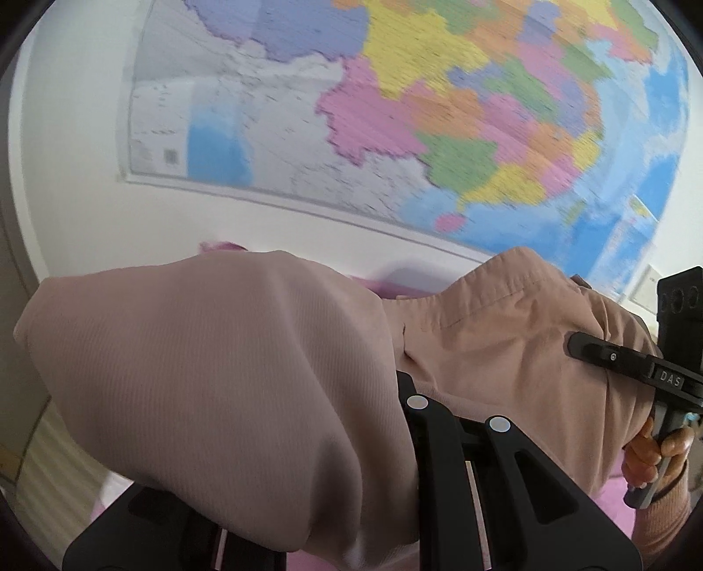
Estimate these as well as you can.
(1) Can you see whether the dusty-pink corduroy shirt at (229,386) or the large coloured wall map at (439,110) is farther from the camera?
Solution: My answer is the large coloured wall map.
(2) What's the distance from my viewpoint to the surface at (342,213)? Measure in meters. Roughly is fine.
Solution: It's 0.32 m away.
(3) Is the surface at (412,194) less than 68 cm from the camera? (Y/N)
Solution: Y
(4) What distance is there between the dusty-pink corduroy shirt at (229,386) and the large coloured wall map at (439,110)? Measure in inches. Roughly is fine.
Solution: It's about 12 in.
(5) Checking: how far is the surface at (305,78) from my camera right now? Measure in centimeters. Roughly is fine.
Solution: I'd say 23 cm.
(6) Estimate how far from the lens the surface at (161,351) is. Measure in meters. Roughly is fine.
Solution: 0.07 m from the camera.
